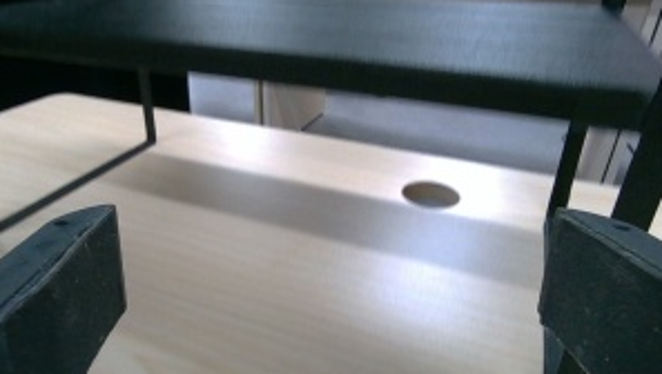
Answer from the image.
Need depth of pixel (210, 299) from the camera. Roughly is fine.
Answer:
Looks like 324 mm.
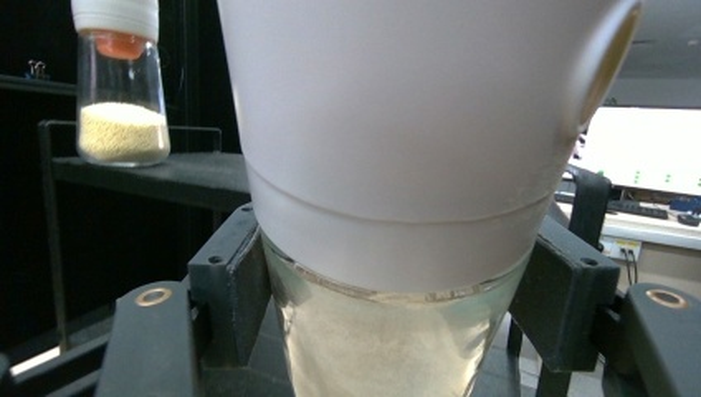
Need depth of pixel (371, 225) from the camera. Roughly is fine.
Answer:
Looks like 59 mm.
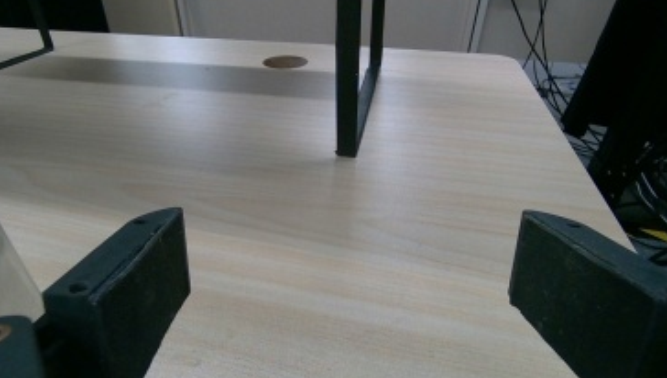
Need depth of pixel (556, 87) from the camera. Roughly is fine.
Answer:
Looks like 1252 mm.
